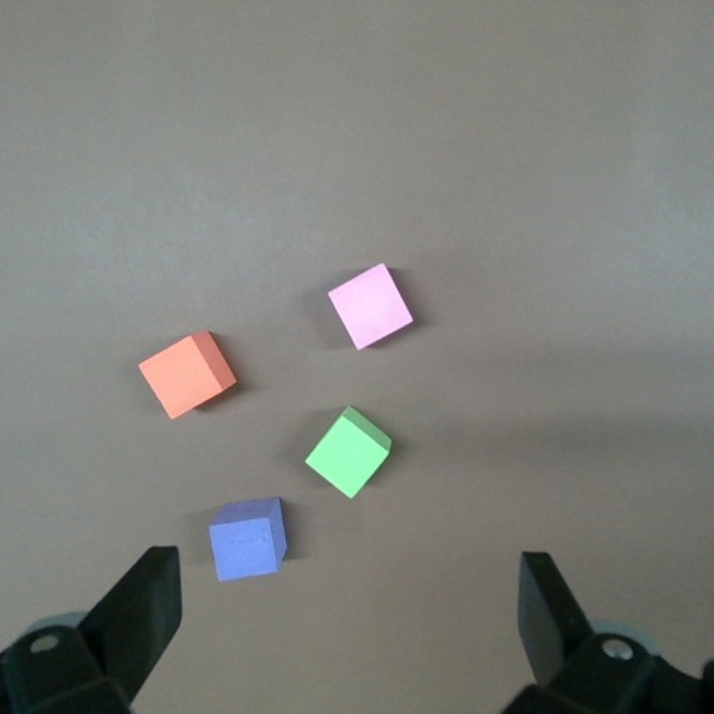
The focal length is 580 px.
### After turning the printed photo 180 degrees, which side of the pink block at pixel 371,305 is the purple block at pixel 249,536 on, right or left?
Right

### Which way should the gripper move sideways to back away from the orange block at pixel 189,372, right or left, from the camera's view?
Right

### If the arms must not cross, with one working from the image's left and the other from its right, which object goes to the right arm, the purple block at pixel 249,536 or the pink block at pixel 371,305?
The pink block

### In the camera image, with column numbers increasing rightward, does the orange block at pixel 189,372 have a larger or smaller column number than the gripper?
Smaller

### In standard image coordinates, where y grows downward, which of the green block at pixel 354,446 or the pink block at pixel 371,305 has the larger y value?
The green block

